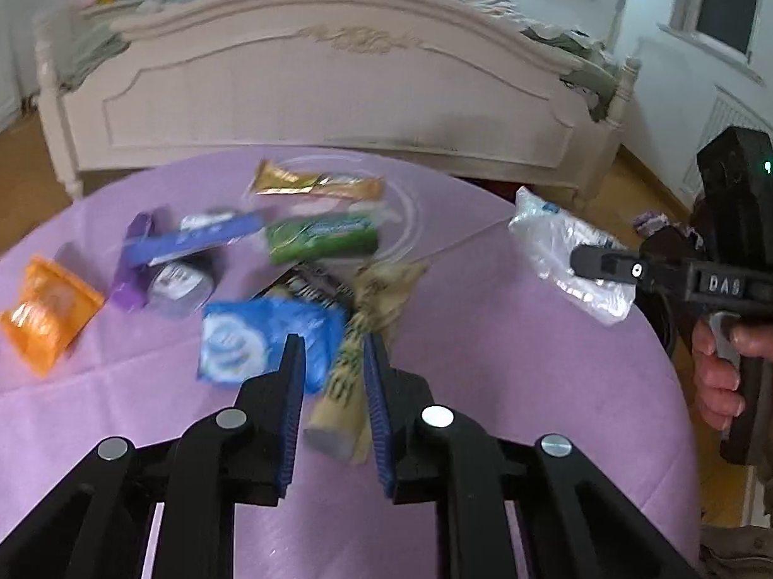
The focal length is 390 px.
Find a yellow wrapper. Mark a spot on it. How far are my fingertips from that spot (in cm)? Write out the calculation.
Where the fingertips would meet: at (335, 349), depth ≈ 13.1 cm
Yellow wrapper: at (271, 180), depth ≈ 32.5 cm
Ahead = object depth − fingertip depth = 32.5 − 13.1 = 19.4 cm
Right of the fingertips ≈ -5.5 cm
Down from the fingertips ≈ -9.3 cm
Straight-line distance = √(ahead² + right² + down²) = √(19.4² + (-5.5)² + (-9.3)²) = 22.2 cm
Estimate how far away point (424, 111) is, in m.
1.071
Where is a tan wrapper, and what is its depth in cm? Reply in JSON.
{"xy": [341, 396], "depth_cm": 16.3}
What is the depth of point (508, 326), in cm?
25.3
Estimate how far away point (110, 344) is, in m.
0.209
